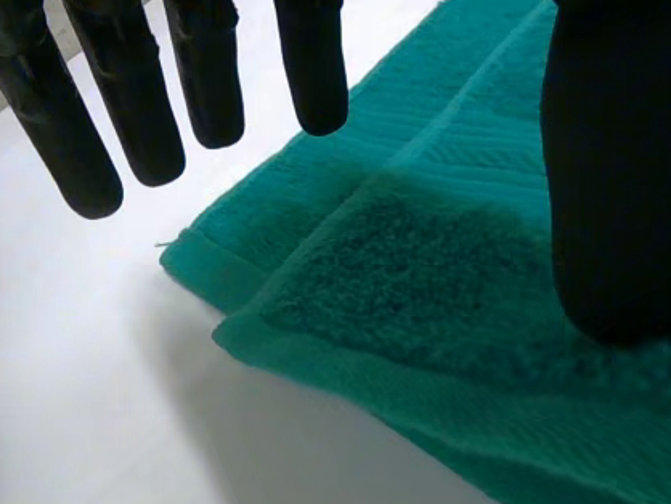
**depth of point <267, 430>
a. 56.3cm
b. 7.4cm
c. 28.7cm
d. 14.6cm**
d.

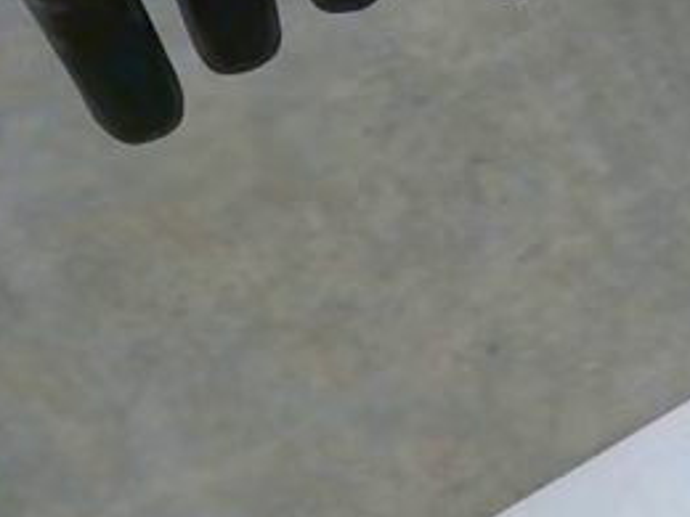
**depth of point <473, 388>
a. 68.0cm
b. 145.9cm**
a.

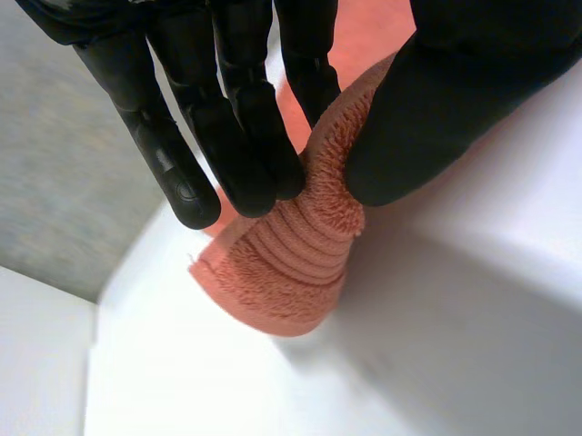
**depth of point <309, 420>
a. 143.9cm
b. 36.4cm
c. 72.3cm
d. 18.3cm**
d.

